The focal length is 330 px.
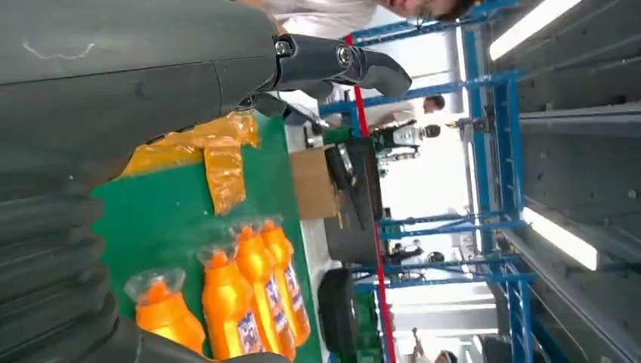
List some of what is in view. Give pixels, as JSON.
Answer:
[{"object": "bottles", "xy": [227, 303]}]

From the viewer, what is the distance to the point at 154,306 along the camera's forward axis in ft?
1.053

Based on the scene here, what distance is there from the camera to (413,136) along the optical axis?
3.224 m

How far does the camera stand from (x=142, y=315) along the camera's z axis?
318 millimetres
